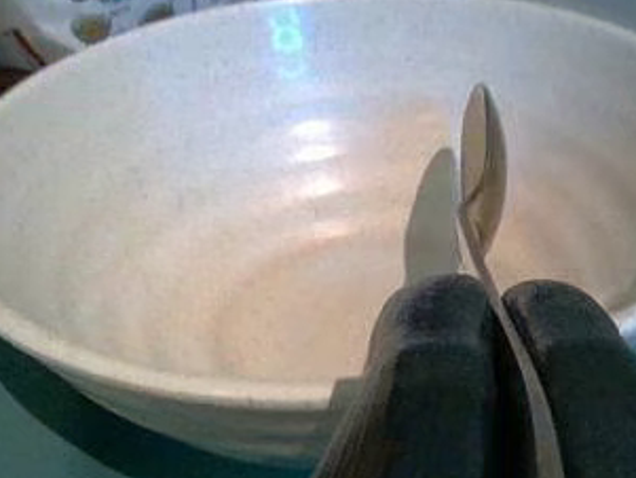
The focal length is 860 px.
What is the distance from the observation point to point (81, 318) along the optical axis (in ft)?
0.595

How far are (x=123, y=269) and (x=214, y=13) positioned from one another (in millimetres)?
75

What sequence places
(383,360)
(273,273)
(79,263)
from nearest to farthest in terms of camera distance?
(383,360) < (79,263) < (273,273)

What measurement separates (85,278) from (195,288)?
2.9 cm

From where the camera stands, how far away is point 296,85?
235 millimetres

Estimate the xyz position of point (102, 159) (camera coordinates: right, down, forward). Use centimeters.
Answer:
(-5.0, -1.8, 20.8)

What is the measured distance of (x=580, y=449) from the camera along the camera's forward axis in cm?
6.4

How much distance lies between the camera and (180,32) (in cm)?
23.0

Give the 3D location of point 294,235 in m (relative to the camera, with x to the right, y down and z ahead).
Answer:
(-0.006, -0.001, 0.226)

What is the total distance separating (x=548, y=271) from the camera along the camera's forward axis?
0.198m

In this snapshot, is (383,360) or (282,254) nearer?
(383,360)

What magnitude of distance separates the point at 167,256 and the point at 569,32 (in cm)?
11.3

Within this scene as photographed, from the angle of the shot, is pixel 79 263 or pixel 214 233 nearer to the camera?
pixel 79 263

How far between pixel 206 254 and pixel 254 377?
0.122 ft

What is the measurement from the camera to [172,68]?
226mm

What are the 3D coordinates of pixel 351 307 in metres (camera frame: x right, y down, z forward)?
(0.008, 0.017, 0.209)

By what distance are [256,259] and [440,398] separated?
6.11 inches

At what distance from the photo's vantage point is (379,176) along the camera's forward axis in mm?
230

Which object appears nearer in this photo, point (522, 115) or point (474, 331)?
point (474, 331)

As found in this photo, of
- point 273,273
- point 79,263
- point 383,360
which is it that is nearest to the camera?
point 383,360

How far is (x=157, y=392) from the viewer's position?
11.7cm

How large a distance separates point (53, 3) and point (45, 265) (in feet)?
0.291

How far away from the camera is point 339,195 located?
0.230 meters
